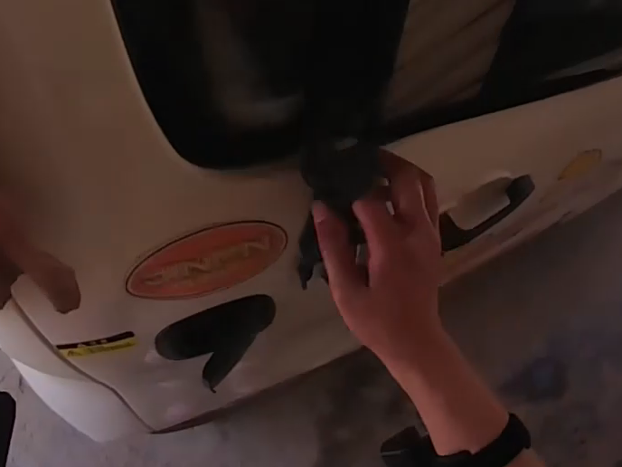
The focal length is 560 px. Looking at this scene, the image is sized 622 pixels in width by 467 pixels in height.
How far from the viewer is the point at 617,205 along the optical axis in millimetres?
1360

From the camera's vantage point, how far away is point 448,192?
532 mm

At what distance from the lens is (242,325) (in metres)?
0.571

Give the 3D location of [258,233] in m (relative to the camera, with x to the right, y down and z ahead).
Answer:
(-0.044, 0.000, 0.467)

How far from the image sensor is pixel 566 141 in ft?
2.088

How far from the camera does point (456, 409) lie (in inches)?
14.06

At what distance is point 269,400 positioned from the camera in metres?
1.408

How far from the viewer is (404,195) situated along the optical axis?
36.6cm

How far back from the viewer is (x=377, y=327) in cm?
35.5

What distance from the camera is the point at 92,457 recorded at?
3.948ft
